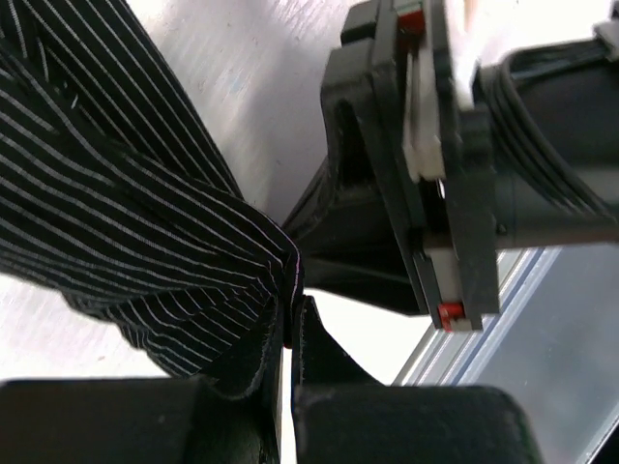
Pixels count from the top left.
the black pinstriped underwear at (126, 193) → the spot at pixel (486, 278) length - 11.9 cm.
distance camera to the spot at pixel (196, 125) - 14.4 cm.
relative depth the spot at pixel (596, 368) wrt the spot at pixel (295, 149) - 30.1 cm.
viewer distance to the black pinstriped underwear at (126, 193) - 13.1 cm.
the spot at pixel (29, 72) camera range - 11.5 cm.
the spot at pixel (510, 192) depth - 9.7 cm.
